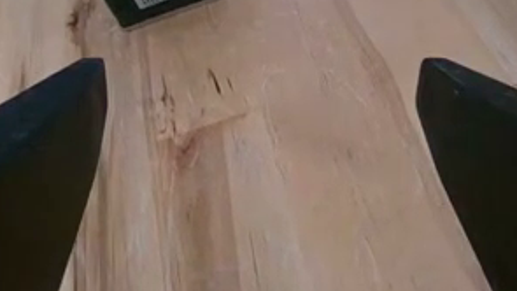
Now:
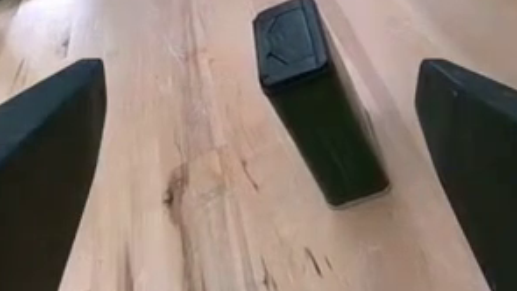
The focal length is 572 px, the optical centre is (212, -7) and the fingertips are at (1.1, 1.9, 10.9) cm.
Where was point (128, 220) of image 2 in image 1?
[28, 41]
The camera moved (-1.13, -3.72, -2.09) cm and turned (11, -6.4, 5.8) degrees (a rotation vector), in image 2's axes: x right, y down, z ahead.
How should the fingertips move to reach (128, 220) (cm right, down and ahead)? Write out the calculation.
In image 1: (28, 41)
Lens distortion: small
Without the rotation = (28, 41) rotated by (-11, 6.4, -5.8) degrees = (102, 167)
Parallax in y = 167 - 220 = -53 px
Pixels from centre = 167 - (-7) = 174 px
Depth = (focal length * move down - pixels from centre * move ahead) / parallax = (572 * (-3.72) - 174 * (-2.09)) / (-53) = (-2127.84 - (-363.66)) / (-53) = -1764.18 / (-53) = 33.3 cm
Right of the camera = (x - centre x) * depth / focal length = (128 - 212) * 33.3 / 572 = -4.9 cm
Down from the camera = (y - centre y) * depth / focal length = (220 - (-7)) * 33.3 / 572 = 13.2 cm
From the fingertips = (right, down, depth) - fingertips = (-4.9, 13.2, 33.3) - (1.1, 1.9, 10.9) = (-6.0, 11.3, 22.4) cm
Would the fingertips close on that exact spot? no
